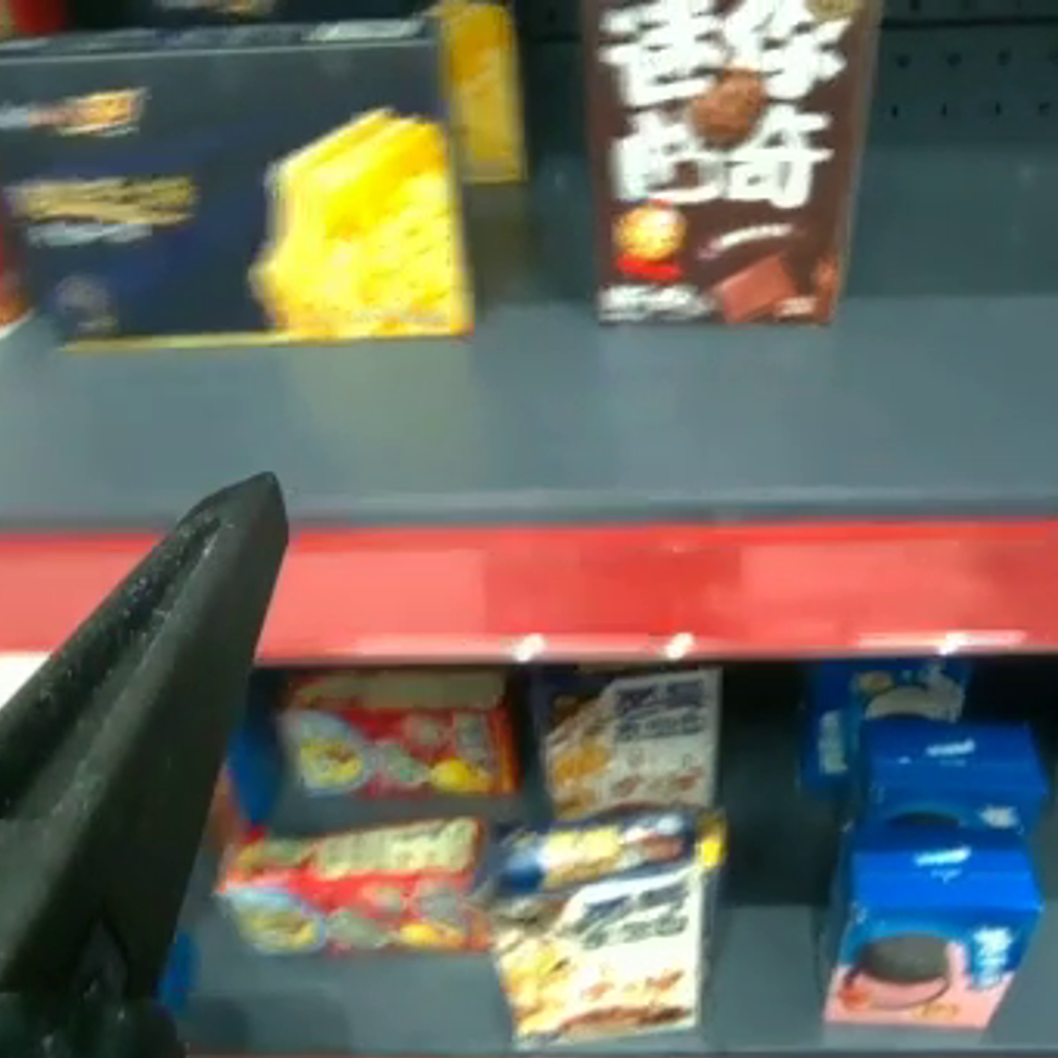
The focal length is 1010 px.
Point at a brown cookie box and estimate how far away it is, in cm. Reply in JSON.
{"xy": [727, 156], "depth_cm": 34.0}
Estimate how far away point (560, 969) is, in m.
0.548
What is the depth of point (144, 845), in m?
0.087
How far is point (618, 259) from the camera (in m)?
0.368
